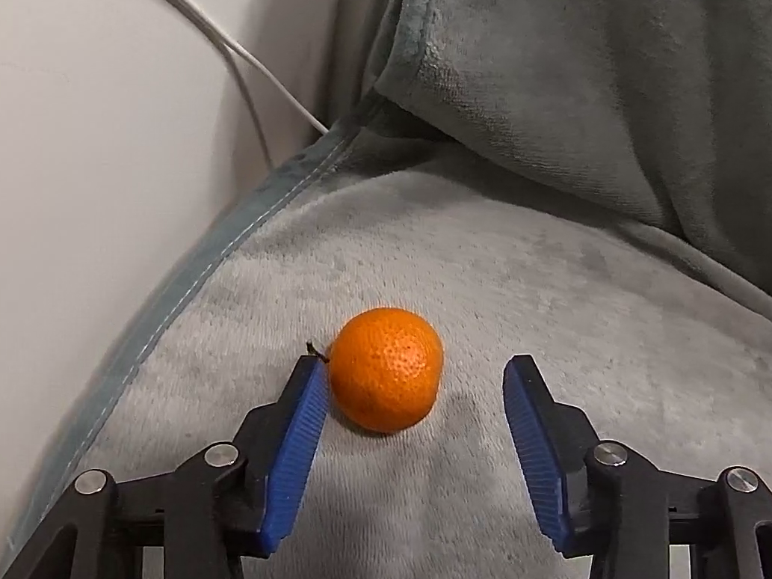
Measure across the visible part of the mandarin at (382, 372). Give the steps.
Physical span ≈ 3.7 cm
Endpoints: (371, 431), (395, 307)
Span in the image = √((395 − 371)² + (431 − 307)²) = 126 px
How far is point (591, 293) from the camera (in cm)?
18.9
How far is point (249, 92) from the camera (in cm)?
16.1
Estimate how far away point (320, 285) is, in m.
0.162
